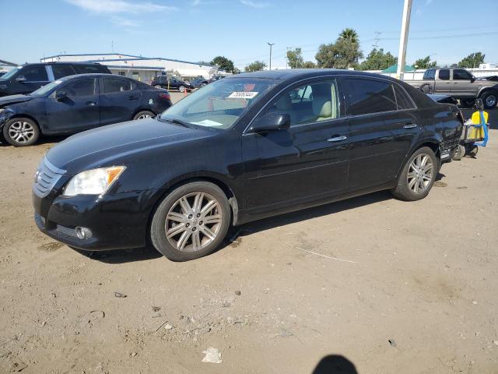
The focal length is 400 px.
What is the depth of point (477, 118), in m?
7.55
